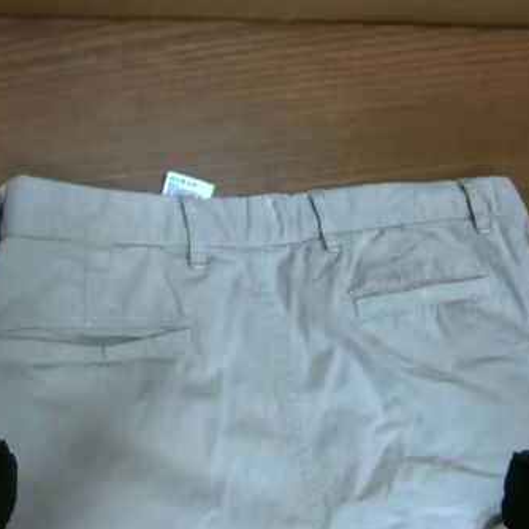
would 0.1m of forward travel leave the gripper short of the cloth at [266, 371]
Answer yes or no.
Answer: Yes.
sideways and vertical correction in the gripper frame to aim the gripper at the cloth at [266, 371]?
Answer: Right by 0.002m, down by 0.157m.
